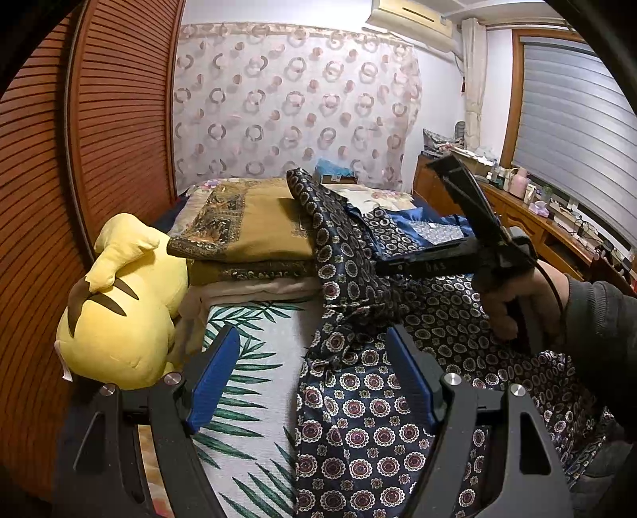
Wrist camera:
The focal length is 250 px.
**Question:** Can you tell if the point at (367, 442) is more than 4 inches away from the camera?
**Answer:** Yes

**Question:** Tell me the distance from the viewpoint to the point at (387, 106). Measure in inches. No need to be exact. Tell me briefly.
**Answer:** The scene depth at the point at (387, 106) is 69 inches.

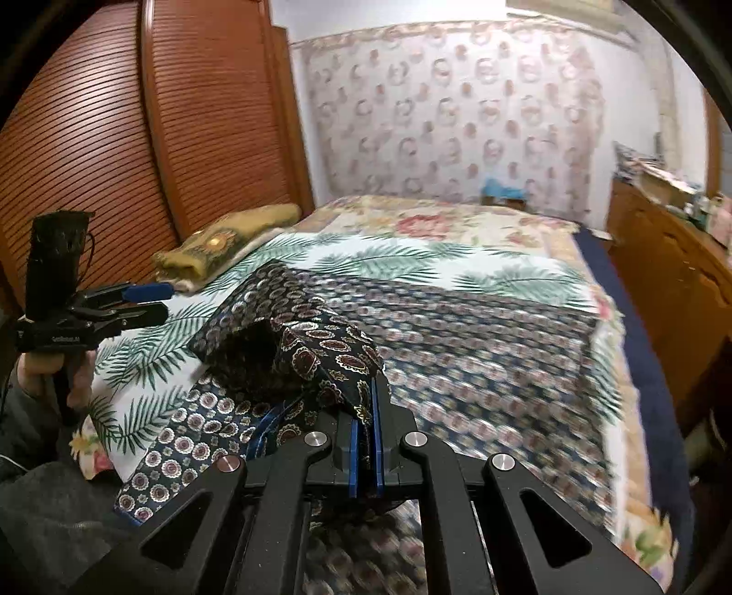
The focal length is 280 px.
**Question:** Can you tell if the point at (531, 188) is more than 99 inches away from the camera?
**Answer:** No

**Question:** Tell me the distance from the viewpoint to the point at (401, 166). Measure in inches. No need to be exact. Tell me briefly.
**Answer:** The scene depth at the point at (401, 166) is 75 inches.

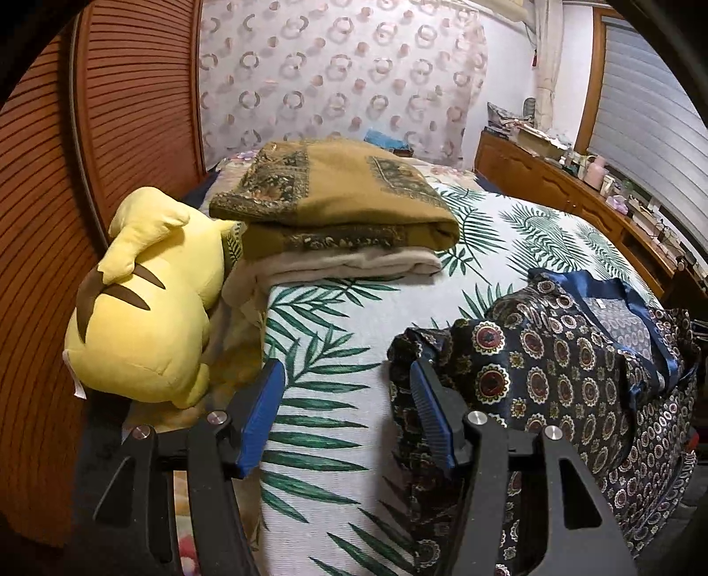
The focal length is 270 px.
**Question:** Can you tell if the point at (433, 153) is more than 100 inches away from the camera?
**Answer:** No

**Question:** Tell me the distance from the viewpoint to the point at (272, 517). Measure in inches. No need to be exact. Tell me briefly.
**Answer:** The scene depth at the point at (272, 517) is 3 inches.

